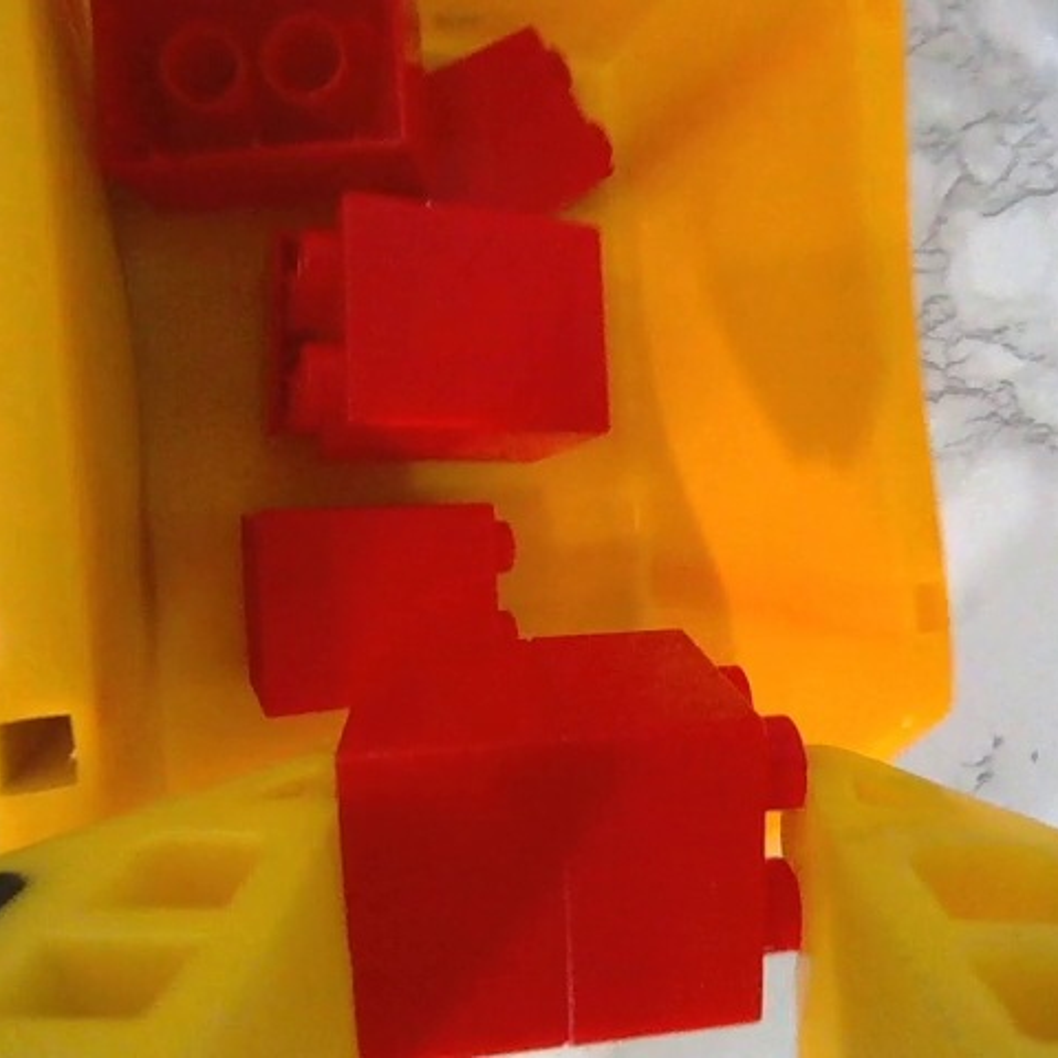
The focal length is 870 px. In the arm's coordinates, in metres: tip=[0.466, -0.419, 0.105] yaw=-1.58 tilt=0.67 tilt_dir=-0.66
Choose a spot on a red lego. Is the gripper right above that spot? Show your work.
Red lego: at (556, 849)
Spot straight below the gripper: (583, 794)
Error right in the picture: about -0.009 m
Error up in the picture: about 0.000 m
Picture right, in the arm's axes = (cos(yaw), sin(yaw)) = (cos(-1.58), sin(-1.58)) = (-0.009, -1.000)
Picture up, in the arm's axes = (-sin(yaw), cos(yaw)) = (1.000, -0.009)
Move = error right * picture right + error up * picture up = -0.009 * (-0.009, -1.000) + 0.000 * (1.000, -0.009) = (0.000, 0.009) m
New position = tip + move = (0.466, -0.419) + (0.000, 0.009) = (0.466, -0.410) m
Length of the move = sqrt(0.000^2 + 0.009^2) = 0.009 m
Lined up (within 0.02 m)? 0.009 < 0.02, so yes
